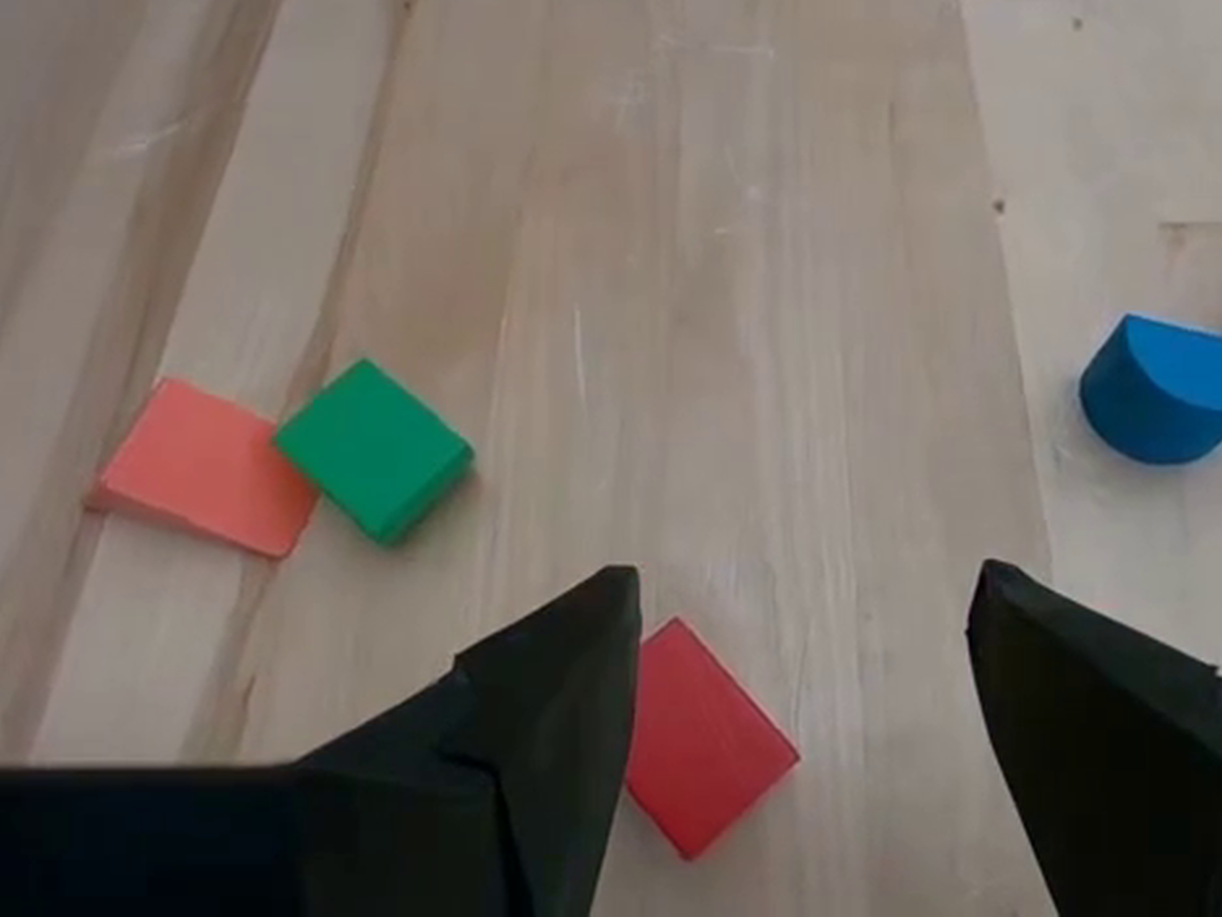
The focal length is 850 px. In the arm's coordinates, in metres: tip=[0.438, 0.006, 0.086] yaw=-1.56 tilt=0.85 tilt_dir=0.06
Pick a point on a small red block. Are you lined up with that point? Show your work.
Small red block: pixel (703, 738)
Going straight down, the gripper lands at: (809, 728)
Gap right in the picture ~ -0.021 m
Gap up in the picture ~ -0.006 m
Picture right, in the arm's axes = (cos(yaw), sin(yaw)) = (cos(-1.56), sin(-1.56)) = (0.011, -1.000)
Picture up, in the arm's axes = (-sin(yaw), cos(yaw)) = (1.000, 0.011)
Move = gap right * picture right + gap up * picture up = -0.021 * (0.011, -1.000) + (-0.006) * (1.000, 0.011) = (-0.006, 0.021) m
New position = tip + move = (0.438, 0.006) + (-0.006, 0.021) = (0.432, 0.027) m
Distance to move = sqrt((-0.006)**2 + 0.021**2) = 0.022 m
Lined up (within 0.02 m)? 0.022 >= 0.02, so no
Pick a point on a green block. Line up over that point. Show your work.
Green block: pixel (377, 448)
Going straight down, the gripper lands at: (809, 728)
Gap right in the picture ~ -0.097 m
Gap up in the picture ~ 0.058 m
Picture right, in the arm's axes = (cos(yaw), sin(yaw)) = (cos(-1.56), sin(-1.56)) = (0.011, -1.000)
Picture up, in the arm's axes = (-sin(yaw), cos(yaw)) = (1.000, 0.011)
Move = gap right * picture right + gap up * picture up = -0.097 * (0.011, -1.000) + 0.058 * (1.000, 0.011) = (0.057, 0.098) m
New position = tip + move = (0.438, 0.006) + (0.057, 0.098) = (0.495, 0.104) m
Distance to move = sqrt(0.057**2 + 0.098**2) = 0.113 m
Lined up before the move (within 0.02 m)? 0.113 >= 0.02, so no
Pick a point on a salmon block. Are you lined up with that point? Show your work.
Salmon block: pixel (199, 466)
Going straight down, the gripper lands at: (809, 728)
Gap right in the picture ~ -0.138 m
Gap up in the picture ~ 0.054 m
Picture right, in the arm's axes = (cos(yaw), sin(yaw)) = (cos(-1.56), sin(-1.56)) = (0.011, -1.000)
Picture up, in the arm's axes = (-sin(yaw), cos(yaw)) = (1.000, 0.011)
Move = gap right * picture right + gap up * picture up = -0.138 * (0.011, -1.000) + 0.054 * (1.000, 0.011) = (0.052, 0.139) m
New position = tip + move = (0.438, 0.006) + (0.052, 0.139) = (0.490, 0.145) m
Distance to move = sqrt(0.052**2 + 0.139**2) = 0.148 m
Lined up (within 0.02 m)? 0.148 >= 0.02, so no
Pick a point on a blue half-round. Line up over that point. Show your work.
Blue half-round: pixel (1178, 390)
Going straight down, the gripper lands at: (809, 728)
Gap right in the picture ~ 0.086 m
Gap up in the picture ~ 0.067 m
Picture right, in the arm's axes = (cos(yaw), sin(yaw)) = (cos(-1.56), sin(-1.56)) = (0.011, -1.000)
Picture up, in the arm's axes = (-sin(yaw), cos(yaw)) = (1.000, 0.011)
Move = gap right * picture right + gap up * picture up = 0.086 * (0.011, -1.000) + 0.067 * (1.000, 0.011) = (0.068, -0.085) m
New position = tip + move = (0.438, 0.006) + (0.068, -0.085) = (0.506, -0.079) m
Distance to move = sqrt(0.068**2 + (-0.085)**2) = 0.109 m
Lined up before the move (within 0.02 m)? 0.109 >= 0.02, so no
